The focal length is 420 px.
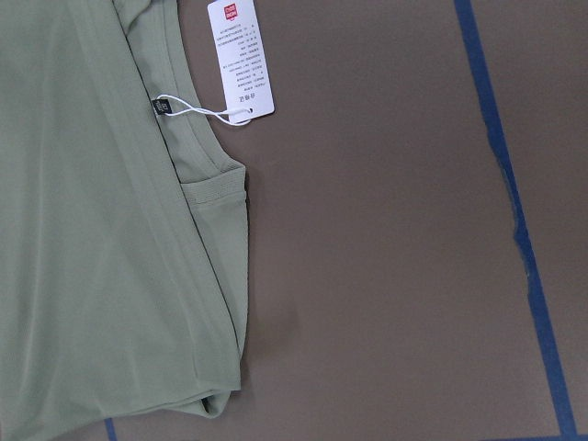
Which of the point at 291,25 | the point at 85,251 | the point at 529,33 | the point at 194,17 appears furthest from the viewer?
the point at 85,251

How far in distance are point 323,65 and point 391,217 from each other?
124 mm

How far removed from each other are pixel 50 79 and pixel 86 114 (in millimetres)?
56

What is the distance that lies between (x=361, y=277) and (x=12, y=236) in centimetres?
35.7

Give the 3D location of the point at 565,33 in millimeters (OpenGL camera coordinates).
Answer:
(171, 117, -267)

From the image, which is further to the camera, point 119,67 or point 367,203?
point 119,67

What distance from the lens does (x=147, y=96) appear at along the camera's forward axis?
1.203 ft

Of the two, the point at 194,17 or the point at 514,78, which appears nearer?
the point at 514,78

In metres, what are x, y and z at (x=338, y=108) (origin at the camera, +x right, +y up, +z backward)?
(0.032, 0.082, -0.316)

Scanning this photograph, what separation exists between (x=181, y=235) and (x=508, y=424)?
28.3cm

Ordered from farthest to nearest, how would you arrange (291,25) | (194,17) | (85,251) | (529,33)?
1. (85,251)
2. (194,17)
3. (291,25)
4. (529,33)

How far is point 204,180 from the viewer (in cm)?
35.1

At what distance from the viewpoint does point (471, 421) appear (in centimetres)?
29.7

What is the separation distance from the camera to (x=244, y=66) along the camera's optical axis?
33.9 centimetres

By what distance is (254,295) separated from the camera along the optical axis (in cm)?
34.8

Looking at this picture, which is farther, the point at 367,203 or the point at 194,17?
the point at 194,17

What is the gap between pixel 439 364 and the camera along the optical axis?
0.30 metres

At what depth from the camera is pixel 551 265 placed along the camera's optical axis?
10.87 inches

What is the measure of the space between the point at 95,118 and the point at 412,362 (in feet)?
1.12

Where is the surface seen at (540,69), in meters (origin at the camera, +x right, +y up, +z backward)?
(0.158, 0.096, -0.272)

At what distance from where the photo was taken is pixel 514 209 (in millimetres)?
281

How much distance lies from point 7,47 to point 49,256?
212 mm

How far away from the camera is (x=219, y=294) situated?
1.164ft
